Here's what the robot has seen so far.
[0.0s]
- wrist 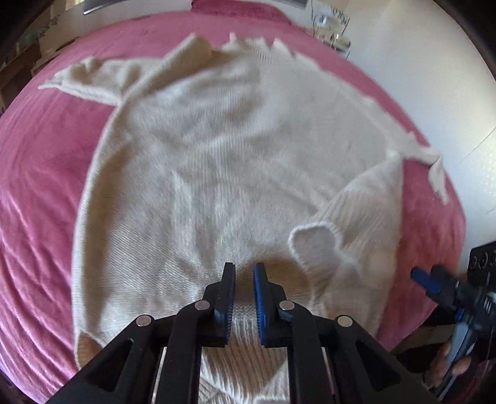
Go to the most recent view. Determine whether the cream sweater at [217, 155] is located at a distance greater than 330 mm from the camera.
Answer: no
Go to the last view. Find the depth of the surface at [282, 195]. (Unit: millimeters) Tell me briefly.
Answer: Maybe 151 mm.
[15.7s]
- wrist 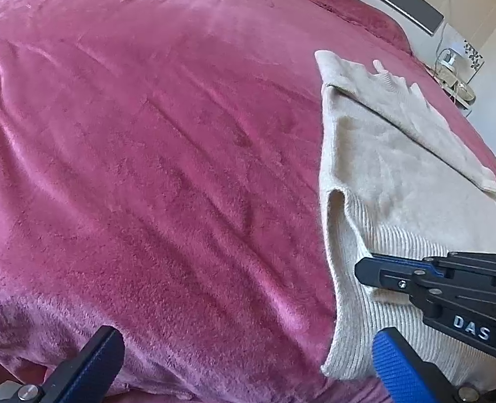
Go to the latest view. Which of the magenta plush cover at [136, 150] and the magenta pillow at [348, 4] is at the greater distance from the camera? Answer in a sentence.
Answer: The magenta pillow is farther.
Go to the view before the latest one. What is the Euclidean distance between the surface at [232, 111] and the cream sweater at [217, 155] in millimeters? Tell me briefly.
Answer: About 56 mm.
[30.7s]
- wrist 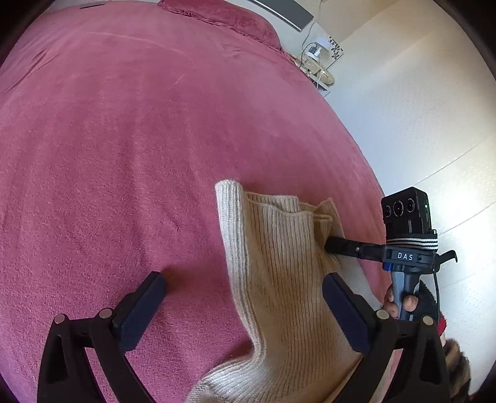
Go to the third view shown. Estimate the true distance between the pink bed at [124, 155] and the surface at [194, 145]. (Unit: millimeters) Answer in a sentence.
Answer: My estimate is 75 mm.
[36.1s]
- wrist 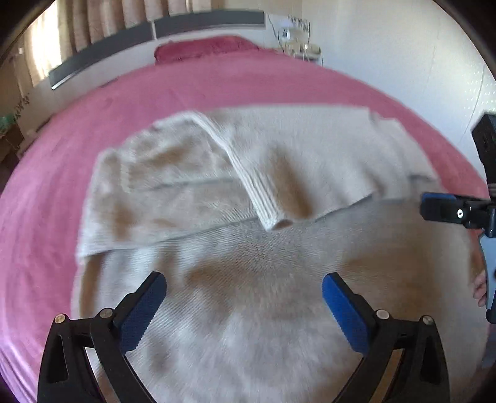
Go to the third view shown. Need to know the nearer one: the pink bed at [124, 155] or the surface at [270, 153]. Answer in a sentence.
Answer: The nearer one is the pink bed at [124, 155].
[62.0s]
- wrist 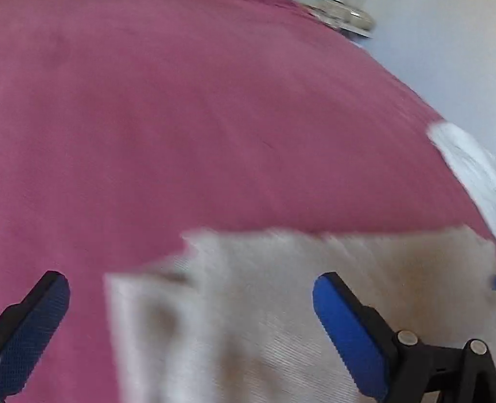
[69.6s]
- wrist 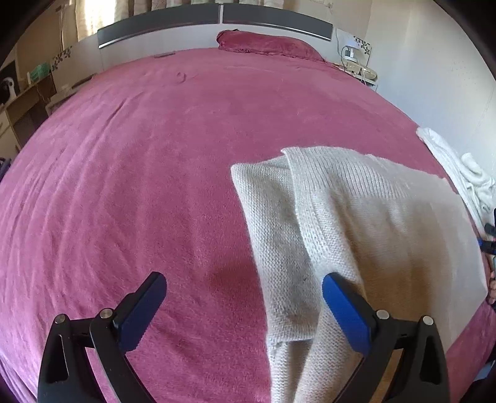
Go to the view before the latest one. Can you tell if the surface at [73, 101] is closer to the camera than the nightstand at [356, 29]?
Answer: yes
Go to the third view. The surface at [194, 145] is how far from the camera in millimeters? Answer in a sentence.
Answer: It's about 186 mm away.
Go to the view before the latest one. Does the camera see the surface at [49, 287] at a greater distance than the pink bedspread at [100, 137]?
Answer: no
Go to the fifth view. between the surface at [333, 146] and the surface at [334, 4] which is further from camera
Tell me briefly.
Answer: The surface at [334, 4], by depth.
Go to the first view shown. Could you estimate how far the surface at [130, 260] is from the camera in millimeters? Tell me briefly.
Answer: Close to 116 mm.
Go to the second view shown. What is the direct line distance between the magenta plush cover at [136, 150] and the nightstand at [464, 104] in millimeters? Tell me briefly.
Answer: Straight line: 2297 mm.
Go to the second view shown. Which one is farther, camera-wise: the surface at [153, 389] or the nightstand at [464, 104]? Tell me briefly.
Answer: the nightstand at [464, 104]
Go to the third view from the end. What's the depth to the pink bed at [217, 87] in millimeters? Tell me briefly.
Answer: About 467 mm from the camera.
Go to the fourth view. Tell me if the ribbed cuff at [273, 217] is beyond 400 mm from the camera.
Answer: no
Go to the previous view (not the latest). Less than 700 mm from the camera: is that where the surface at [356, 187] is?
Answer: yes
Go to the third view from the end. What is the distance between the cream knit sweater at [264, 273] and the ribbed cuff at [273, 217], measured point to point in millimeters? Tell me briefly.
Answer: Estimated: 46 mm.
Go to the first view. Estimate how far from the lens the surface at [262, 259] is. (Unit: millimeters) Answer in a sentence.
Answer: It's roughly 132 mm from the lens.
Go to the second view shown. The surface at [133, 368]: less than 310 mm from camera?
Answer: yes
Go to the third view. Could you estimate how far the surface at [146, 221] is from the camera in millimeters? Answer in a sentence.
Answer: It's 133 mm away.
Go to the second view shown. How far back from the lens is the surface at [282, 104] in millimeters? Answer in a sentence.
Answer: Its depth is about 331 mm.
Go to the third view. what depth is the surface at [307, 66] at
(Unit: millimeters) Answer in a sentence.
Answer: Its depth is about 1091 mm.
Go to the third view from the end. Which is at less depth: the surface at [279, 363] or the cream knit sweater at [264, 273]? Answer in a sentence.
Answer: The nearer one is the surface at [279, 363].
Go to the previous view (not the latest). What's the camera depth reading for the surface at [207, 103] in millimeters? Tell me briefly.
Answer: Somewhere near 411 mm.
